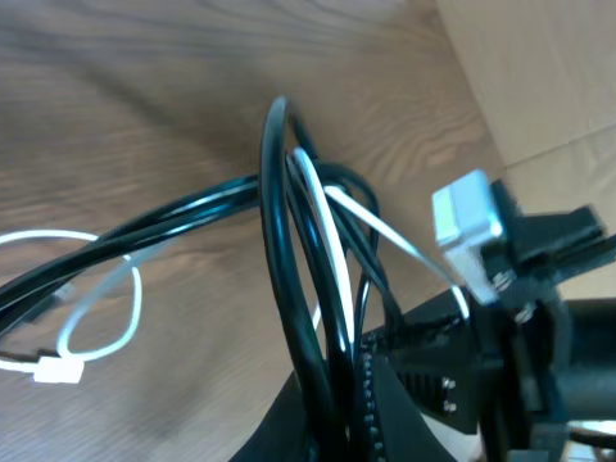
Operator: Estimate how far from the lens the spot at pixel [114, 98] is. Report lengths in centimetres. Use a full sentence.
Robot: Relative to the camera, the spot at pixel [114, 98] sits at a depth of 36.2 cm.
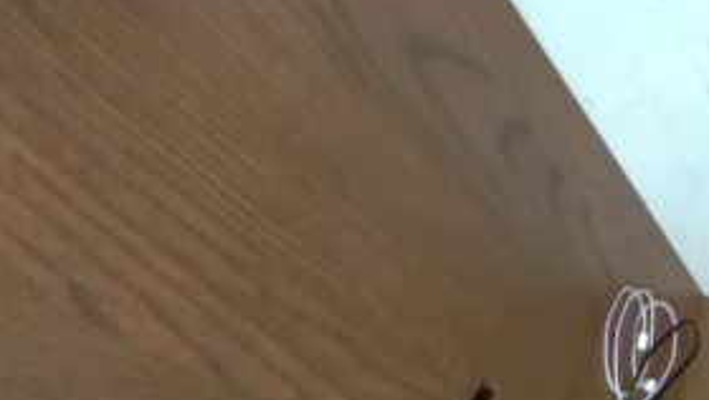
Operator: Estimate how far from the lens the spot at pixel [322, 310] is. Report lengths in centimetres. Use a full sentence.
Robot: Relative to the camera, the spot at pixel [322, 310] sits at a depth of 48.5 cm.
